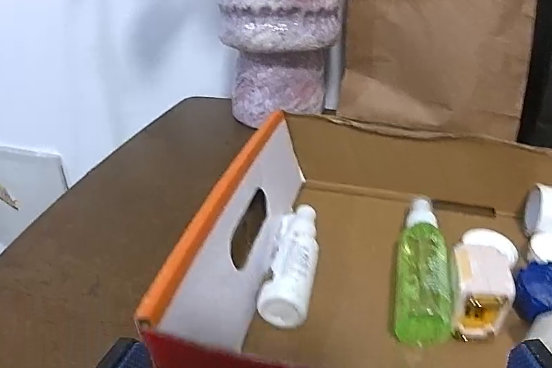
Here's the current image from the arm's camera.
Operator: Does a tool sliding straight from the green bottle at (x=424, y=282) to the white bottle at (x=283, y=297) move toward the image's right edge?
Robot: no
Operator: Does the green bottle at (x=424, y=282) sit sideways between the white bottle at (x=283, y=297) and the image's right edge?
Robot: yes
